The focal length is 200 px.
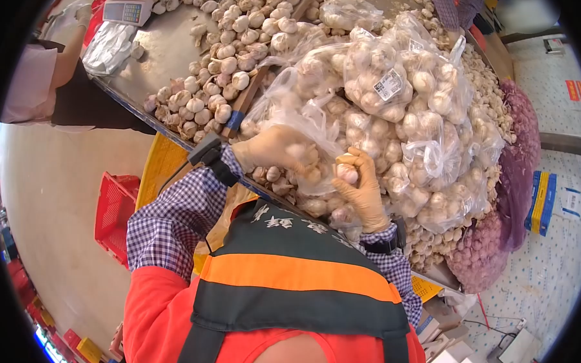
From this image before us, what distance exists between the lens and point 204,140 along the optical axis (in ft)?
1.07

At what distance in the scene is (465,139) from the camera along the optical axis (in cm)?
32.4

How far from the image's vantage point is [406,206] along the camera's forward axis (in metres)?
0.40

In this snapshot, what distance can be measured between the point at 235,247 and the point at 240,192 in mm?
561

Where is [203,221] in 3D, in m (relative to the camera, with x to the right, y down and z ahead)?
(-0.158, 0.073, 0.332)

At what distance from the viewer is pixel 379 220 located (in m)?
0.34

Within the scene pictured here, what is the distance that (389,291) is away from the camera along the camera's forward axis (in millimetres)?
212

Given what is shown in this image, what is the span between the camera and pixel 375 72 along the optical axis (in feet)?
0.96

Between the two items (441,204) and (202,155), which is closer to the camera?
(202,155)

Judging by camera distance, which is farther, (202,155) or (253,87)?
(253,87)

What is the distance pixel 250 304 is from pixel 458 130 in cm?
51.9

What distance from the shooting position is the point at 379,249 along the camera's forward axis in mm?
350

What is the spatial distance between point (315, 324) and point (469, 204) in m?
0.45

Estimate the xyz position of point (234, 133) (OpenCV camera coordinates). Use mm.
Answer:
(-131, -111, 443)

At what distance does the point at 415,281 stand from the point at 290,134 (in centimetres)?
97.9

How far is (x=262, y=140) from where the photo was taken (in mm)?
354

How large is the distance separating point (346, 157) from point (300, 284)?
25.2cm

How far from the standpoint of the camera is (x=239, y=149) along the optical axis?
1.094 feet

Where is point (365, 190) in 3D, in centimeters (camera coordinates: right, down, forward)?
(13.3, 1.5, 33.6)

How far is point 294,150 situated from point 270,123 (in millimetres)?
79
